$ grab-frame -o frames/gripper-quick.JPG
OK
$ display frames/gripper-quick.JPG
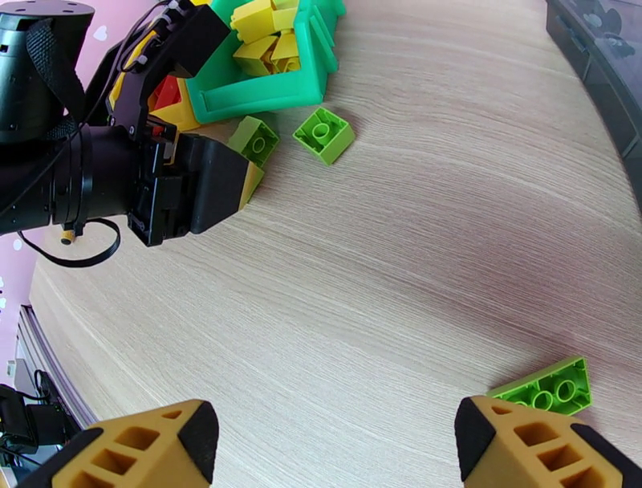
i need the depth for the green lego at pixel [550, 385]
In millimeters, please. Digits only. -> 150
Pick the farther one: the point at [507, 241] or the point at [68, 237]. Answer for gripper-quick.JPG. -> point at [68, 237]
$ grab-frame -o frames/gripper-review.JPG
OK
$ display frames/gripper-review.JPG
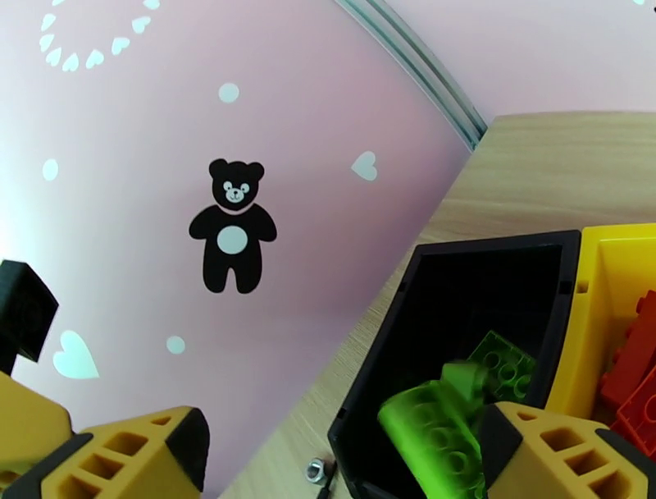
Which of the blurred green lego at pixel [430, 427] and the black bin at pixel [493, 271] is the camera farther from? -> black bin
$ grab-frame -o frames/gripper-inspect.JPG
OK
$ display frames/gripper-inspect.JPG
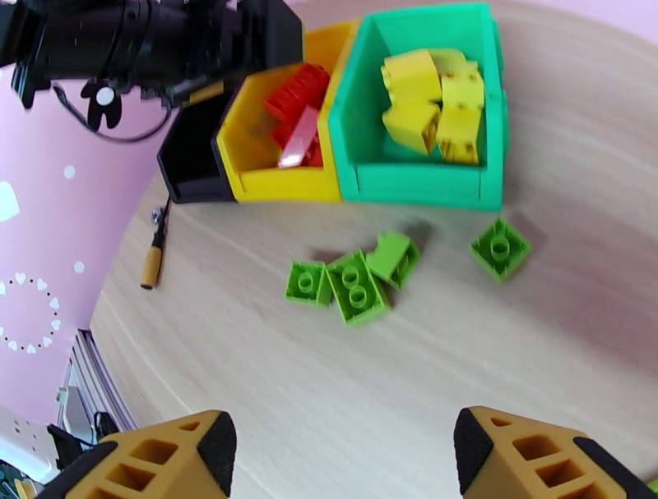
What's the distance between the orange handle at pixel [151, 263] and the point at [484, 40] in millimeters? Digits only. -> 432
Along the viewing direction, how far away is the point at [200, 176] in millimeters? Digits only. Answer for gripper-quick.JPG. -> 189
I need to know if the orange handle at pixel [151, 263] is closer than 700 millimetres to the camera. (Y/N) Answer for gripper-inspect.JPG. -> Y.
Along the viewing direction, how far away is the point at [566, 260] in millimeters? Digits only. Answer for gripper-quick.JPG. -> 176
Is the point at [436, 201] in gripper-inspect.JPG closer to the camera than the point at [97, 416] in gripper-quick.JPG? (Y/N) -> Y.
